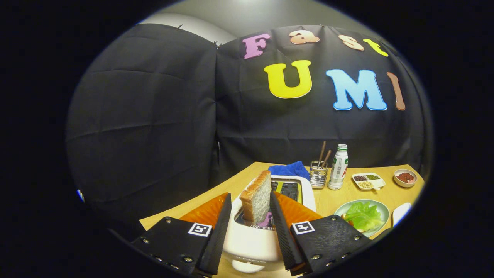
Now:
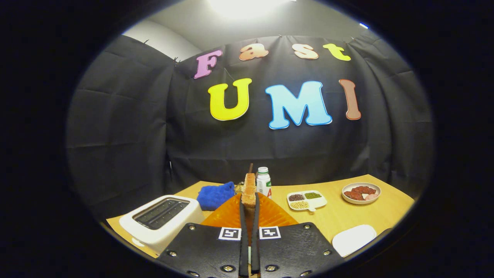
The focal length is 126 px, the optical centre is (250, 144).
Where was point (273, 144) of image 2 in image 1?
[337, 125]
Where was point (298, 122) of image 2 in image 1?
[360, 106]
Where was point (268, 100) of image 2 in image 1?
[330, 82]
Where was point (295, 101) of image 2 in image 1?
[356, 86]
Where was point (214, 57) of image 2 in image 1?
[262, 39]
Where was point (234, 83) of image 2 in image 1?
[292, 64]
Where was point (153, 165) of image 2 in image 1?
[201, 146]
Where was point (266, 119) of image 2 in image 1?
[330, 100]
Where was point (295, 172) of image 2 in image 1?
[355, 154]
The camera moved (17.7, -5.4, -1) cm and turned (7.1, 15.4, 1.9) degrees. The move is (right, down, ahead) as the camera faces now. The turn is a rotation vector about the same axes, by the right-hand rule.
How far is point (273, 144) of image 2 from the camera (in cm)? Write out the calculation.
In image 1: (337, 125)
Lens distortion: too large to triangulate
Depth ≈ 67.6 cm
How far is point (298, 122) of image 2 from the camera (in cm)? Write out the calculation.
In image 1: (360, 106)
Lens distortion: too large to triangulate
Depth ≈ 63.4 cm
